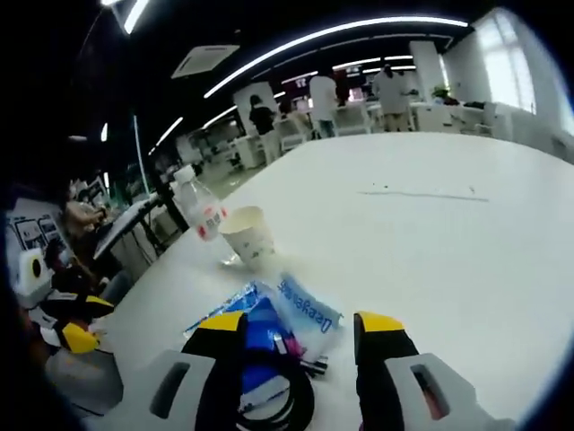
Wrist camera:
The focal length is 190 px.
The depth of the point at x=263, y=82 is 3.8 m.
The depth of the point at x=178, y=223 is 0.6 m.
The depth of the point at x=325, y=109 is 2.4 m.
